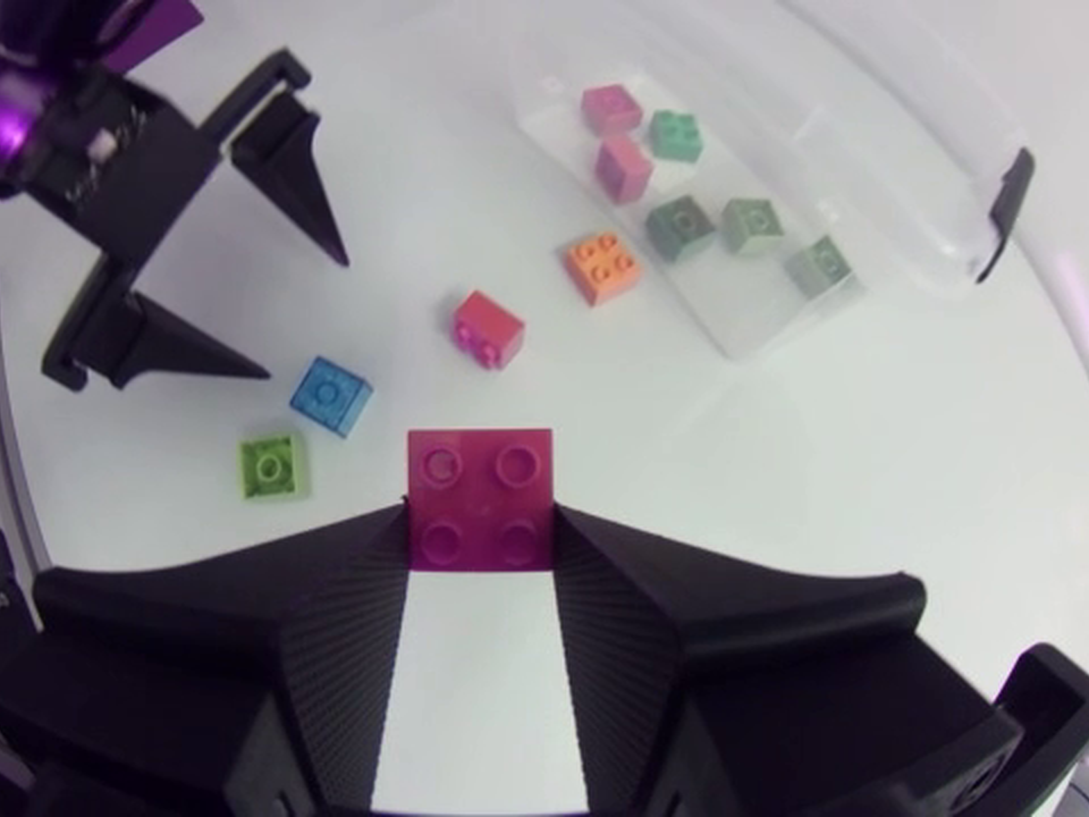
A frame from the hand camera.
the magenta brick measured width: 0.03 m
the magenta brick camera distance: 0.10 m
